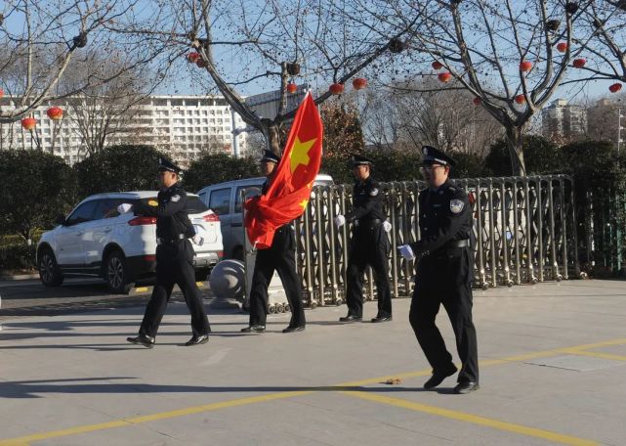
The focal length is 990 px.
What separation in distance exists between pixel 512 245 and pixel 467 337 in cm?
751

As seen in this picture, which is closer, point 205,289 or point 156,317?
point 156,317

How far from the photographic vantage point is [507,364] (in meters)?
8.82

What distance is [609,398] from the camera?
7289 millimetres

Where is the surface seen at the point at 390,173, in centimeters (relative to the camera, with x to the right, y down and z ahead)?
(235, -150, 3019)

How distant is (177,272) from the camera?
33.6 ft

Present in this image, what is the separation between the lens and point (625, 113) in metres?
73.2

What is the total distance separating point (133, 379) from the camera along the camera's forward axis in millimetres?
8609

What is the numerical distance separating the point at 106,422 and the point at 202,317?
3333mm

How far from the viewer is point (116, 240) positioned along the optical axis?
53.9 feet

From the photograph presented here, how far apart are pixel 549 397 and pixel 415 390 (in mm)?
1035

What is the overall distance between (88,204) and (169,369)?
359 inches

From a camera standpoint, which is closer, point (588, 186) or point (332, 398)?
point (332, 398)

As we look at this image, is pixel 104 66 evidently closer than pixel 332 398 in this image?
No

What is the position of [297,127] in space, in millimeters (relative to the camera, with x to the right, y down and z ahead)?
(-178, -1083, 11273)

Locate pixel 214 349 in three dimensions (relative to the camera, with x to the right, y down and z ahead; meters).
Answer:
(-1.01, 1.29, 10.12)

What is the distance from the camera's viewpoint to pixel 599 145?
2859 centimetres

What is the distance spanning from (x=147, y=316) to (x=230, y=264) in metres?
3.05

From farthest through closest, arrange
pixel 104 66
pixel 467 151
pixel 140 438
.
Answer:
1. pixel 467 151
2. pixel 104 66
3. pixel 140 438

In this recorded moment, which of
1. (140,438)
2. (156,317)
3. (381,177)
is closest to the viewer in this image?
(140,438)

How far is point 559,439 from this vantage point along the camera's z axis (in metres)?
6.21

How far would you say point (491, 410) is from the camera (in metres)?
7.05

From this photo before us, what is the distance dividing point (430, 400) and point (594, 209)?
9.28 meters
